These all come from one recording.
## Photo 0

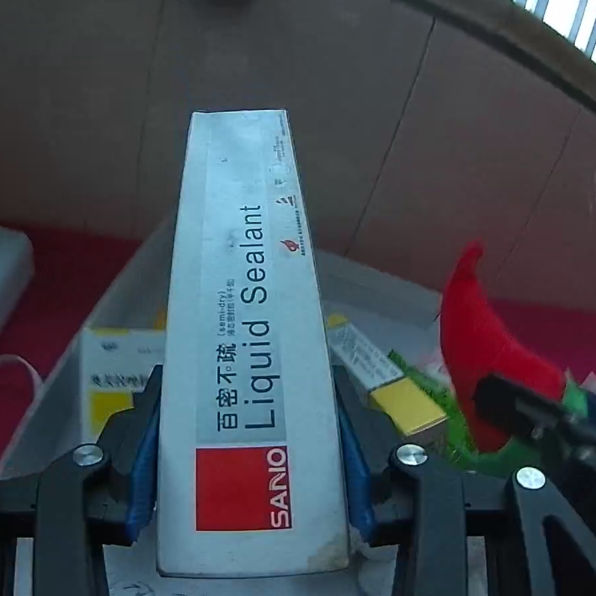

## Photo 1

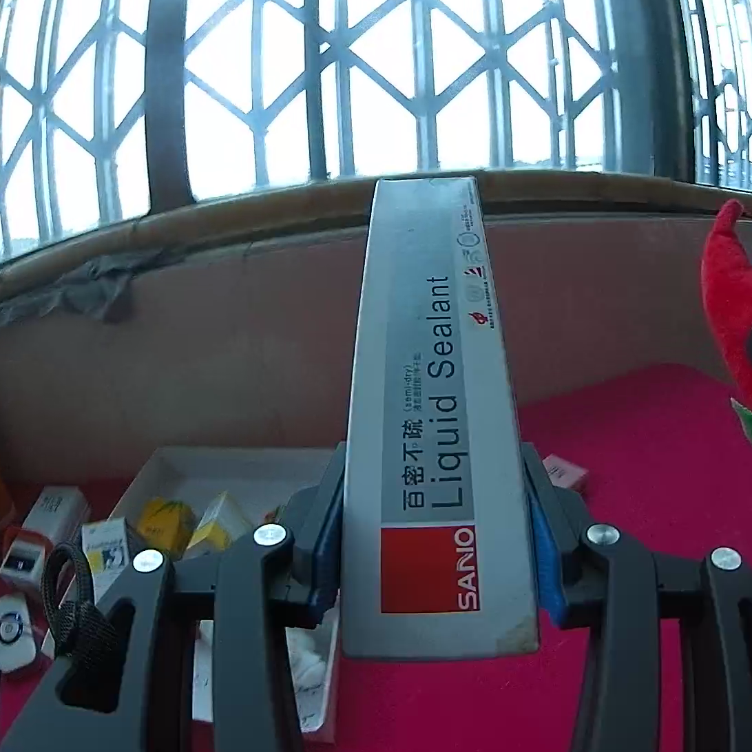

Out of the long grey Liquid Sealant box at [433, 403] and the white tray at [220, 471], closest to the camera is the long grey Liquid Sealant box.
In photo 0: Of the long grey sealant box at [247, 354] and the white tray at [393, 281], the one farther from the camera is the white tray.
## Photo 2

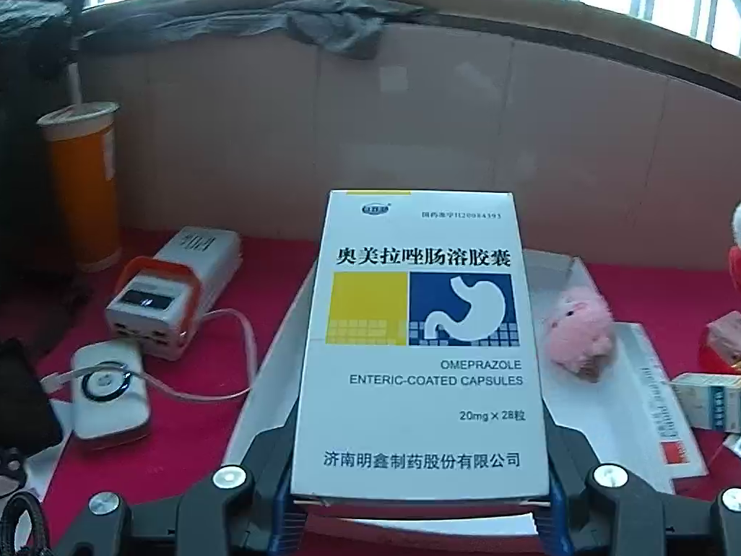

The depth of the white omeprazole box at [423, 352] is 90 mm.
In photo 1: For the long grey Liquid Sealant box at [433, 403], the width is 41 mm.
